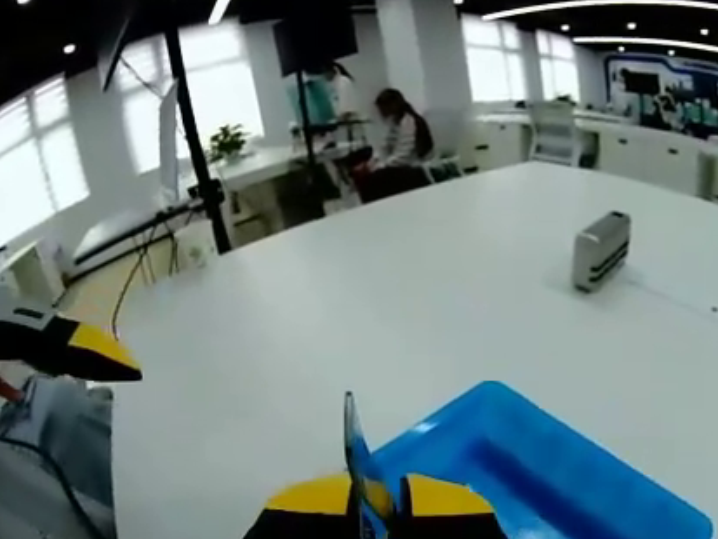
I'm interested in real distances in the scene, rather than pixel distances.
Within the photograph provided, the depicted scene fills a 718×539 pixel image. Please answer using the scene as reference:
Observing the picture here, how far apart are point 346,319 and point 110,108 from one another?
4.283 m

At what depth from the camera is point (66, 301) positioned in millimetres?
2935

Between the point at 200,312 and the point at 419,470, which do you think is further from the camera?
the point at 200,312

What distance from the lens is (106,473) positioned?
1.517 feet

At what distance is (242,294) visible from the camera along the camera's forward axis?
0.494 m

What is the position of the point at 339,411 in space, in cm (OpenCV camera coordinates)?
(-1.6, 11.0, 27.2)

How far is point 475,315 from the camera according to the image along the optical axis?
0.356 metres

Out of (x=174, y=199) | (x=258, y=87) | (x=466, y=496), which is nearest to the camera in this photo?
(x=466, y=496)

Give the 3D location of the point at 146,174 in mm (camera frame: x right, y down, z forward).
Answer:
(-2366, -1095, 3526)

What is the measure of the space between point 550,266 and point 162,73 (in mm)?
4369

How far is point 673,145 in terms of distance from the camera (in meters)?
1.567

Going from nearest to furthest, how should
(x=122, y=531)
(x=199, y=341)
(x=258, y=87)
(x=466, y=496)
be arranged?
1. (x=466, y=496)
2. (x=122, y=531)
3. (x=199, y=341)
4. (x=258, y=87)

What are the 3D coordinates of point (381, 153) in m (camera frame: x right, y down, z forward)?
(0.137, -0.733, 2.243)

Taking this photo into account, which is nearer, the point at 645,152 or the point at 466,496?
the point at 466,496

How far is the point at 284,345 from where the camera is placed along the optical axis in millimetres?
368

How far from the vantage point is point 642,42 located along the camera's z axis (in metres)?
3.923

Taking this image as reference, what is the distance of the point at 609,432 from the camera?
195mm

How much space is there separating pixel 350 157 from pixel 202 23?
295.3 cm

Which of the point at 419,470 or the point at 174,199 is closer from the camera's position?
the point at 419,470

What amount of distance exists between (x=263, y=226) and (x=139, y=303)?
109.02 inches

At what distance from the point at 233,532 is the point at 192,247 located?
19.24 inches

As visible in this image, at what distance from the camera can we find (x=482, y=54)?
4530mm

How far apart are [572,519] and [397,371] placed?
7.40 inches
